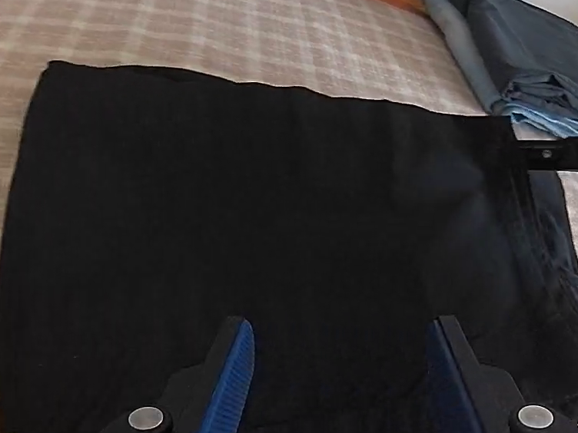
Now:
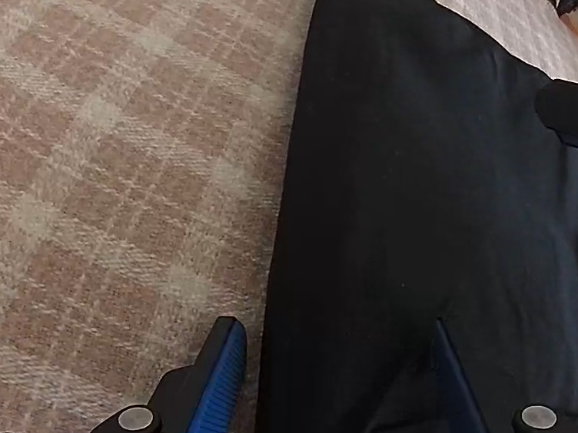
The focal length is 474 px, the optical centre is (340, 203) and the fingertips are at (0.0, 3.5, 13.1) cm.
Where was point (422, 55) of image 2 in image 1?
[106, 143]
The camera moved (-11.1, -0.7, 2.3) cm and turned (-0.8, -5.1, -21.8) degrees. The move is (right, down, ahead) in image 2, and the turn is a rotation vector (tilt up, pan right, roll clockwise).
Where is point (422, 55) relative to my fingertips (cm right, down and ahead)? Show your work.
Match in image 1: (106, 143)
Lens distortion: too large to triangulate
Estimated depth ≈ 19.7 cm
Right of the camera ≈ 3.5 cm
Down from the camera ≈ -6.4 cm
Offset = (right, down, depth) − fingertips = (3.5, -6.4, 19.7) − (0.0, 3.5, 13.1) = (3.5, -9.9, 6.6) cm
Between the fingers? no
